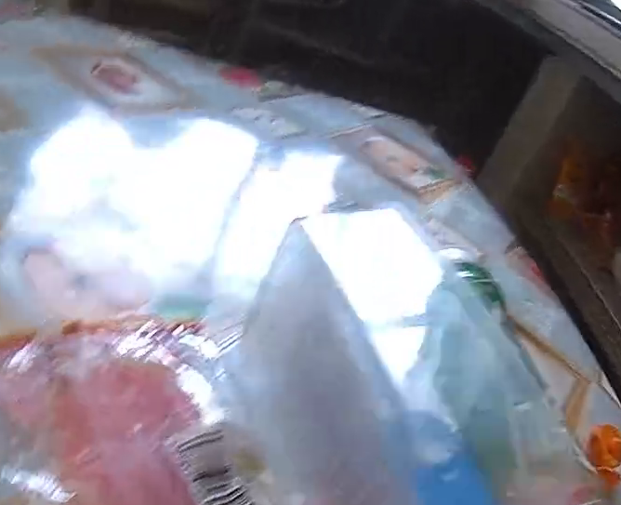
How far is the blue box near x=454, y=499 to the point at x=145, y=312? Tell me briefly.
Looks like 6.8 inches.
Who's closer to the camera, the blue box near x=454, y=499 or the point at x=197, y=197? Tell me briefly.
The blue box near x=454, y=499, it seems.
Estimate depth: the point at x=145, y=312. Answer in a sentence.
It's about 11.0 inches away.
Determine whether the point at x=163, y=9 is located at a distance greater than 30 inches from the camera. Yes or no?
Yes.
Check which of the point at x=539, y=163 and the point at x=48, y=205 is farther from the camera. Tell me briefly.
Probably the point at x=539, y=163.
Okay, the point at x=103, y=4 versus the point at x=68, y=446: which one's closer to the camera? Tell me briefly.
Should be the point at x=68, y=446.
